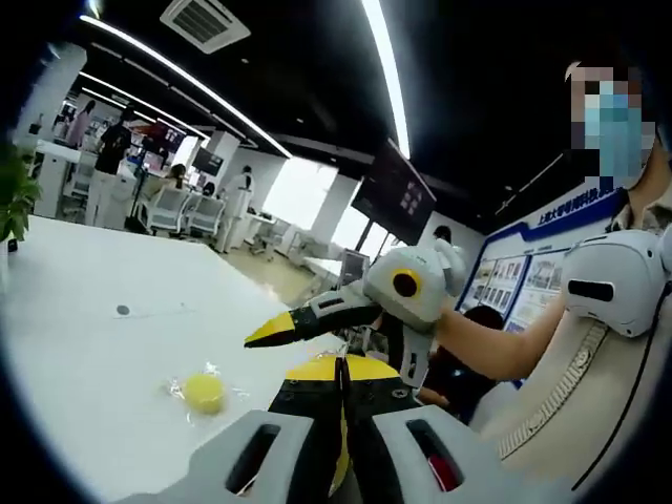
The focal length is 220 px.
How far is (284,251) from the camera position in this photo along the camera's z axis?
5.272m

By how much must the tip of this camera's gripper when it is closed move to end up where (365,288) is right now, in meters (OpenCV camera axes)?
(0.027, -0.016, 0.088)

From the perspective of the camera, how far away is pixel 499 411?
1.132 meters

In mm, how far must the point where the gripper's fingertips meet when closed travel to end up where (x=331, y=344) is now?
736

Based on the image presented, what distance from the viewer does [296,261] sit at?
5.160 metres

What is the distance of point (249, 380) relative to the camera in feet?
1.395

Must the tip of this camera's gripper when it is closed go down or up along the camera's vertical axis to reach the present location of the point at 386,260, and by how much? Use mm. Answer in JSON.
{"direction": "up", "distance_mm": 43}

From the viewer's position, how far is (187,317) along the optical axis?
0.507 meters

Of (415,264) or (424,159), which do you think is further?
(424,159)

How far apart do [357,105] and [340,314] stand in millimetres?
3259

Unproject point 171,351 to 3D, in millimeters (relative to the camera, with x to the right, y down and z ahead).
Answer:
(-383, 224, 358)

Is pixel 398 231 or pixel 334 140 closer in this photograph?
pixel 398 231

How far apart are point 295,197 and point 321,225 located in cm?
105.7

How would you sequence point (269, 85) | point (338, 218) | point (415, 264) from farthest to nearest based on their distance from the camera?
point (338, 218)
point (269, 85)
point (415, 264)

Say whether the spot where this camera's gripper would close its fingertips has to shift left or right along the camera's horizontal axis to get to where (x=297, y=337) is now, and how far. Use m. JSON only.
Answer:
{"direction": "left", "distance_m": 0.035}

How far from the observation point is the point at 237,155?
6072 mm

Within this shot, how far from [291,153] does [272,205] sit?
152.6cm

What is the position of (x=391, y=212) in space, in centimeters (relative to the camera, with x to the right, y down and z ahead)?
(24.2, -19.0, 103.5)

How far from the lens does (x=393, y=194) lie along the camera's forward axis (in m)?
0.998

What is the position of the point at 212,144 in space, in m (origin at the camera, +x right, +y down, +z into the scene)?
(-3.804, -3.208, 5.248)

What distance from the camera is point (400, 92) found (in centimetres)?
160.6

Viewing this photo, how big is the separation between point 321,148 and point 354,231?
2.054 metres

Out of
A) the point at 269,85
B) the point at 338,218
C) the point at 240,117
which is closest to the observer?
the point at 269,85

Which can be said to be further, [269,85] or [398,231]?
[269,85]

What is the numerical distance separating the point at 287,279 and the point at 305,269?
1287mm

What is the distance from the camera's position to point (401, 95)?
1635 mm

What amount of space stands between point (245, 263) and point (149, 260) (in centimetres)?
324.4
